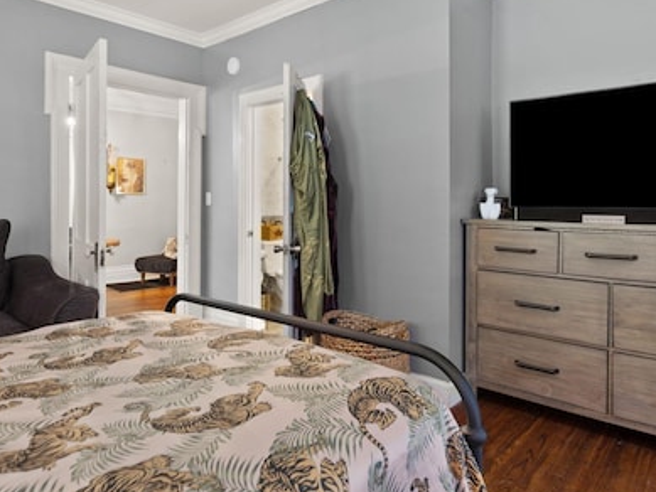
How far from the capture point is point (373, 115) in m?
2.91

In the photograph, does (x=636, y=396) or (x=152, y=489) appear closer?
(x=152, y=489)

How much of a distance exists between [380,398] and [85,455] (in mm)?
571

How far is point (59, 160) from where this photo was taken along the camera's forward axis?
10.8 ft

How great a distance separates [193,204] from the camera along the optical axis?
4.11 metres

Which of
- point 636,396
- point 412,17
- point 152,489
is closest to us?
point 152,489

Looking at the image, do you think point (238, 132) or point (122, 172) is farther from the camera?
point (122, 172)

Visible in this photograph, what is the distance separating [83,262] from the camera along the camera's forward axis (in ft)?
9.94

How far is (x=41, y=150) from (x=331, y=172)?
6.33ft

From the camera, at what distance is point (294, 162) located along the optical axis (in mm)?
2779

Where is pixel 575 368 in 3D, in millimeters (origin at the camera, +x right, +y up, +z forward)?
(1211, -586, 2425)

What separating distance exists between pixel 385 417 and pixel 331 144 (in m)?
2.35

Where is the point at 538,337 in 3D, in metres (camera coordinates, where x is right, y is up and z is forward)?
(1.08, -0.46, 2.53)

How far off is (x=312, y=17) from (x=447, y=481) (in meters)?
2.98

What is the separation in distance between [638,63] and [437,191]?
1243 millimetres

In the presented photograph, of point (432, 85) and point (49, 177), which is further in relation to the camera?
point (49, 177)

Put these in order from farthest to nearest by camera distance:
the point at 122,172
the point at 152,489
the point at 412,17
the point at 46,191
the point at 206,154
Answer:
the point at 122,172
the point at 206,154
the point at 46,191
the point at 412,17
the point at 152,489

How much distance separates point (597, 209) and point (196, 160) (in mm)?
3011

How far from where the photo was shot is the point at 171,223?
725 cm

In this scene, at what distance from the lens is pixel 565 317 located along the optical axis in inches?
96.0

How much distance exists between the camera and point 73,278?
3197 millimetres

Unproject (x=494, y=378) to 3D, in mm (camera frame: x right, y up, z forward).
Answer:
(911, -708, 2719)

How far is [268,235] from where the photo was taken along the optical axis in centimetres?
394
